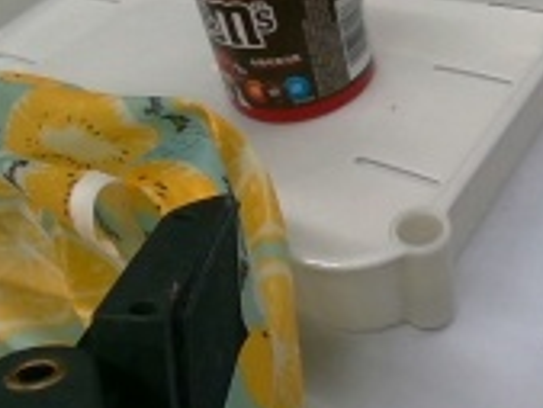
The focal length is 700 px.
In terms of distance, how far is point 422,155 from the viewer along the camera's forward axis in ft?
0.83

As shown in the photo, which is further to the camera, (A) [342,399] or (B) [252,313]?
(A) [342,399]

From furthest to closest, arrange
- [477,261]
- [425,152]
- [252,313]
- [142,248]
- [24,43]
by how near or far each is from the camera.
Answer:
[24,43] > [425,152] > [477,261] > [252,313] > [142,248]

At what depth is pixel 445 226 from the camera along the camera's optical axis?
182 mm

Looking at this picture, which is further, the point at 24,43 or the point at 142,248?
the point at 24,43

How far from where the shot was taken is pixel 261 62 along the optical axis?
0.877 ft

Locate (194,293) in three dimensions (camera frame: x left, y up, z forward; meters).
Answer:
(0.008, -0.010, 0.077)

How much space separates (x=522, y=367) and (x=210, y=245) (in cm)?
13.4

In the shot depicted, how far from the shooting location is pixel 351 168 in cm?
26.0

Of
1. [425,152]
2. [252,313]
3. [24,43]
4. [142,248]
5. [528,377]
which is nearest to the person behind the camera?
[142,248]

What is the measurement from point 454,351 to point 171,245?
0.443 feet

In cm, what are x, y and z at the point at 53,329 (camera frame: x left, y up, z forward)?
(5.7, -3.3, 19.1)

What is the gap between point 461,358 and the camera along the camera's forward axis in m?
0.20

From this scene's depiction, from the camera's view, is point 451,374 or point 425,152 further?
point 425,152

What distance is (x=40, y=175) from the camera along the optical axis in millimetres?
164

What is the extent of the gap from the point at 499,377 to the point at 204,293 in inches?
5.28

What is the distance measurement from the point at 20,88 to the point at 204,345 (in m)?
0.15

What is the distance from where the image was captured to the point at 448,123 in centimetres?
26.4

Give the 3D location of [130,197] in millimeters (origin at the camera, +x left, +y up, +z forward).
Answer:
(29, 1, 148)

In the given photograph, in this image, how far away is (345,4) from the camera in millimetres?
262

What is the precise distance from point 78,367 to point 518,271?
0.562 feet

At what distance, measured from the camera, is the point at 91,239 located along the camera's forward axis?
0.15m

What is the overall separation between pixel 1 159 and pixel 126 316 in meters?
0.14
